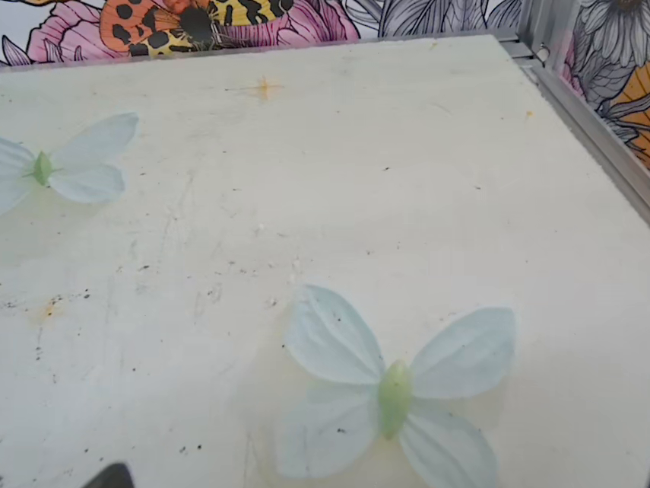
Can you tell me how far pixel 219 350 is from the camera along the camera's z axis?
236 mm

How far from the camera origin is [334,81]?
1.238 feet

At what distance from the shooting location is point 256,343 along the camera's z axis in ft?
0.774

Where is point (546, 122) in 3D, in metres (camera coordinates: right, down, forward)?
(0.155, -0.078, 0.336)

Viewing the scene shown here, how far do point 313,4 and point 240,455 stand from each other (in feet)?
1.159

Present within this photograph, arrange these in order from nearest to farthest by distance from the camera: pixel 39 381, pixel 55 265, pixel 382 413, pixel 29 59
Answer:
1. pixel 382 413
2. pixel 39 381
3. pixel 55 265
4. pixel 29 59

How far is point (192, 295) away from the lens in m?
0.255

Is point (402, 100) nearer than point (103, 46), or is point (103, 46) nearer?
point (402, 100)

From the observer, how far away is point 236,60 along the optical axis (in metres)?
0.400

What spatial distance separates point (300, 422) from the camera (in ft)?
0.695

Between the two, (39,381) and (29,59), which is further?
(29,59)

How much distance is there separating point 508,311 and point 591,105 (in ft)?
0.919

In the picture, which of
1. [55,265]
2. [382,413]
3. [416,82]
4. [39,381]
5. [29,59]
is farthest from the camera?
[29,59]

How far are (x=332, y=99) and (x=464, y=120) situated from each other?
0.310ft

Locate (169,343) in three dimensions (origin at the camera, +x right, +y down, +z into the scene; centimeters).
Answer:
(-6.6, 4.0, 23.9)

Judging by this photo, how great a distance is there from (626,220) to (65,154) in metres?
0.335

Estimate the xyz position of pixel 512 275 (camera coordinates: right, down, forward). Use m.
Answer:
(0.096, 0.015, 0.253)

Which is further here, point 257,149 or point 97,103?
point 97,103

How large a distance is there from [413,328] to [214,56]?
27.4cm

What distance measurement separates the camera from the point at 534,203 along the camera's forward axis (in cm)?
28.4

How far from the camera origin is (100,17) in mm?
418

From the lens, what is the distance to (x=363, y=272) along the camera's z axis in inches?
10.20

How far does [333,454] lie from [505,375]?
0.079 meters
